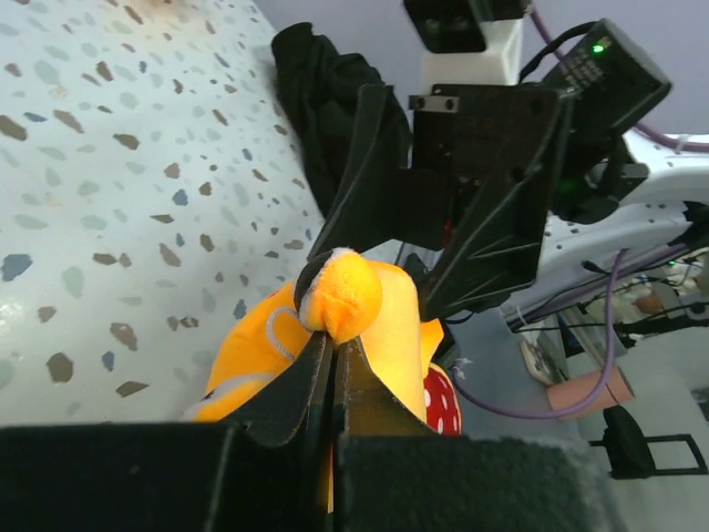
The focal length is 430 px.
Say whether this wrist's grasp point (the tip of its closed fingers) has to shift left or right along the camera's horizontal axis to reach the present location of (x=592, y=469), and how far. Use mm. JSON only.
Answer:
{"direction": "right", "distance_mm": 26}

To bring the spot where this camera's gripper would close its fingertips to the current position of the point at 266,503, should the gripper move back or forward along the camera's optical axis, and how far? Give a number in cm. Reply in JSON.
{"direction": "back", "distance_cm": 9.9}

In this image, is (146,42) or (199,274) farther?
(146,42)

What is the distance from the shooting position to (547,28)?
597 mm

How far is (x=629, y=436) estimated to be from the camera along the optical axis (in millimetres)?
2116

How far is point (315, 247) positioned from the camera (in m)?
0.245

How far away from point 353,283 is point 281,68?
48.6cm

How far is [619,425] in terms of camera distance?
2.097 metres

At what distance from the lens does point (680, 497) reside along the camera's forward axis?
212.7 cm

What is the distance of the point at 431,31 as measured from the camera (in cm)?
23.6

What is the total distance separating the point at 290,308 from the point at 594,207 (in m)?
0.273

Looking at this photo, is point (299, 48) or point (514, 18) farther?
point (299, 48)

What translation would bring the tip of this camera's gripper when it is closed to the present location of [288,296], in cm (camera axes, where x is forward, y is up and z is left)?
(1.8, 1.4, 2.0)

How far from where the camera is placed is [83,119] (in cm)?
30.8

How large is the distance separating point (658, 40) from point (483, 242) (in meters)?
0.570

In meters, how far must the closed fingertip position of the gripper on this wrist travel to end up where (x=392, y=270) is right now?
0.040

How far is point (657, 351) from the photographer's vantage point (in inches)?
96.06

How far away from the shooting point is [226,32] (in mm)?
535

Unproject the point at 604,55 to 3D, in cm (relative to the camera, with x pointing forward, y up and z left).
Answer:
(24.7, 12.3, -14.0)

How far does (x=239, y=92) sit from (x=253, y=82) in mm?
43

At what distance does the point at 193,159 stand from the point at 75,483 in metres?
0.387

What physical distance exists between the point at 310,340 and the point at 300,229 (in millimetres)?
336

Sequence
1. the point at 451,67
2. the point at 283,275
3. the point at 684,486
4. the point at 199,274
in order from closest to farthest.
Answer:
the point at 451,67 → the point at 199,274 → the point at 283,275 → the point at 684,486

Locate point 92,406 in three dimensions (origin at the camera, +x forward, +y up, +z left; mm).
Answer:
(226, -72, 142)

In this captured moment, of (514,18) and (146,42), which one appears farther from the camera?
(146,42)

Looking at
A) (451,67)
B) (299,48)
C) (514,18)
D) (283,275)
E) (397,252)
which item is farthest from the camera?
(397,252)

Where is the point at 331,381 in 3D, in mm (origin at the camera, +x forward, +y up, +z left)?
(103, -27, 7)
